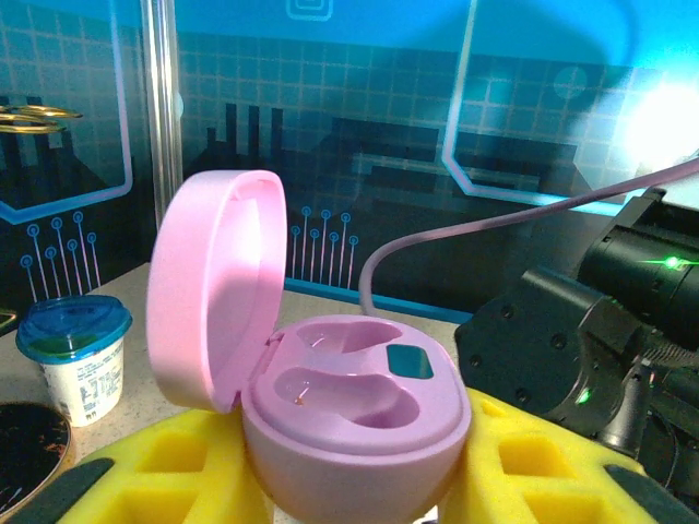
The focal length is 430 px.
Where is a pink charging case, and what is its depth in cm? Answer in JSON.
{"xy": [353, 401], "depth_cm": 7.3}
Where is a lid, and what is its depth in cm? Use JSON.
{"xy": [61, 330], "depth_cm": 39.5}
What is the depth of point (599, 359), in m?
0.179
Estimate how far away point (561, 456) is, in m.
0.063
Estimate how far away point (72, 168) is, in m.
0.614
